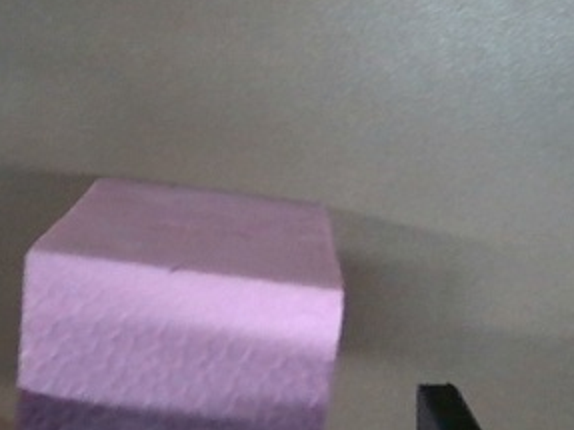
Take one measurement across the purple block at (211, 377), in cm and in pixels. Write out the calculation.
Actual span ≈ 5.8 cm
Opposite edges: (20, 353), (328, 392)
Span in pixels = √((328 - 20)² + (392 - 353)²) = 310 px
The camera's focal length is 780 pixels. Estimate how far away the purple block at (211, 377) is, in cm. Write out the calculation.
Depth = focal length · actual span / span in pixels = 780 · 5.8 / 310 = 14.6 cm
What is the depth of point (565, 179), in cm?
20.2
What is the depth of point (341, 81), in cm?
19.9
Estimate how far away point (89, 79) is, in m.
0.200
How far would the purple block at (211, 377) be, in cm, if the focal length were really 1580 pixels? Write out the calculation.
Depth = focal length · actual span / span in pixels = 1580 · 5.8 / 310 = 29.6 cm
